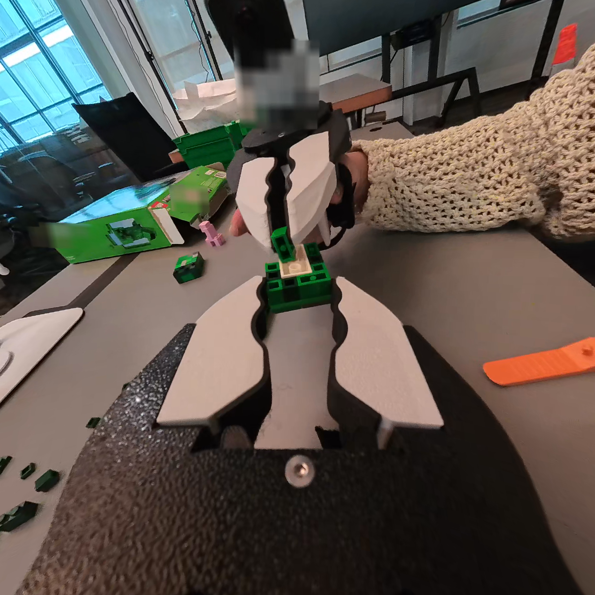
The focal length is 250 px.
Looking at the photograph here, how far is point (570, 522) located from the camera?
108mm

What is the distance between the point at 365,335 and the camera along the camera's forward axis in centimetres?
8.9

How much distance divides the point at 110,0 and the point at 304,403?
4892mm

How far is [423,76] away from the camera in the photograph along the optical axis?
2908 mm

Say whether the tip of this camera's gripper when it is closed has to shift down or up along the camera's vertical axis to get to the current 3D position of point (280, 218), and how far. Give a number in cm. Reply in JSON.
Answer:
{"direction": "up", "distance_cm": 4.2}

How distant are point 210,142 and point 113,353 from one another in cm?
57.3

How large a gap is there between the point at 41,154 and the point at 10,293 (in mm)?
1678

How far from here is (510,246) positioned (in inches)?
9.39

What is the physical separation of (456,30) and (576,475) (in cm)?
434.5

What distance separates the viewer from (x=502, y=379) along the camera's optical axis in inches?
5.96

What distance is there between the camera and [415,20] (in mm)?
1979

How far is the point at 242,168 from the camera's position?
182 mm

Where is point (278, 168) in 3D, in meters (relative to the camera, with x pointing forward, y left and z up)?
(0.168, 0.013, 0.086)

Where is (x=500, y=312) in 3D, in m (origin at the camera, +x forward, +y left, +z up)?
(0.190, -0.155, -0.012)

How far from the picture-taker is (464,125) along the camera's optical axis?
240mm

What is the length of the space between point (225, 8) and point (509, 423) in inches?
11.37

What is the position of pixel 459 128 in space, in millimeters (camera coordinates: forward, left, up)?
(241, -156, 163)

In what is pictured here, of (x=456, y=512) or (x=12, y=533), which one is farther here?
(x=12, y=533)

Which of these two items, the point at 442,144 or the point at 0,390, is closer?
the point at 442,144

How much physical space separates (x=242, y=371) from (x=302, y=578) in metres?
0.046

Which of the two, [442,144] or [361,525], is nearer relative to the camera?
[361,525]

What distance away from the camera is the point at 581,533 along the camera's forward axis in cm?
10.5

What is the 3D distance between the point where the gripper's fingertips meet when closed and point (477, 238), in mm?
227

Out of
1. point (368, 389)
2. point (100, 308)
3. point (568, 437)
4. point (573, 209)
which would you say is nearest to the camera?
point (368, 389)

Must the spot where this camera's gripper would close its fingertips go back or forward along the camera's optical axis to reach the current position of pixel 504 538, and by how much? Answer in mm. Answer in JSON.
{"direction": "back", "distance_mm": 102}

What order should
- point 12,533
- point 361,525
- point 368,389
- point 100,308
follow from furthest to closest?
point 100,308
point 12,533
point 368,389
point 361,525

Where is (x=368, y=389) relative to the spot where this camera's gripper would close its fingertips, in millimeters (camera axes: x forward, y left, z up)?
(-74, -20, -35)
